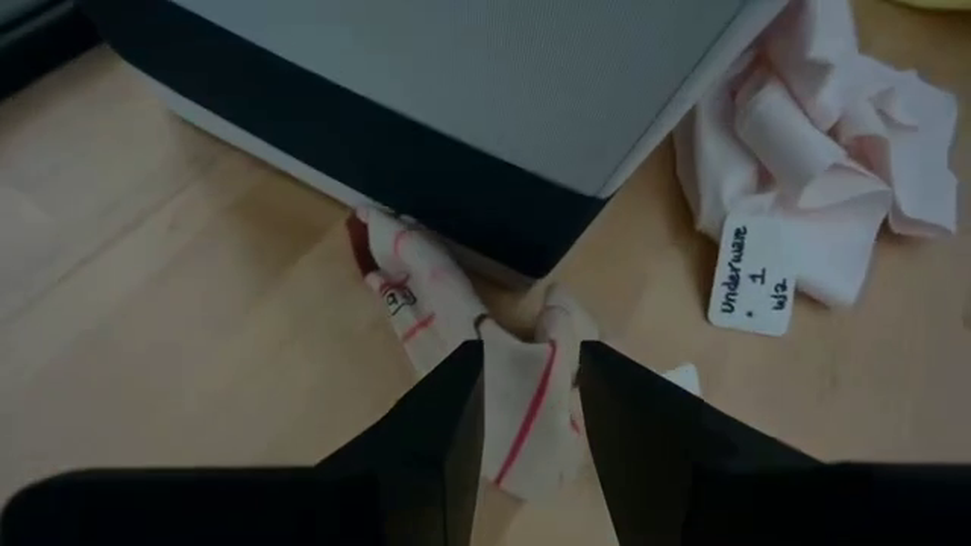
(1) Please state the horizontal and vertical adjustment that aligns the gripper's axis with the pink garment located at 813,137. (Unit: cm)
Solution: right 13.5 and up 4.0
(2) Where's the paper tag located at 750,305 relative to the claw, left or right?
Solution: right
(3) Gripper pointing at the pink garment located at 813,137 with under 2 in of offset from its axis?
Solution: nope
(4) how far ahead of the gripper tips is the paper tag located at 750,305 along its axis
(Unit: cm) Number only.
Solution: 10.4
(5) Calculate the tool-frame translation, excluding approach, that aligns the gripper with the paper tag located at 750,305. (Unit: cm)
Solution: right 10.6 and down 3.0
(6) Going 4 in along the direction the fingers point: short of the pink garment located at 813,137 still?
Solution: yep
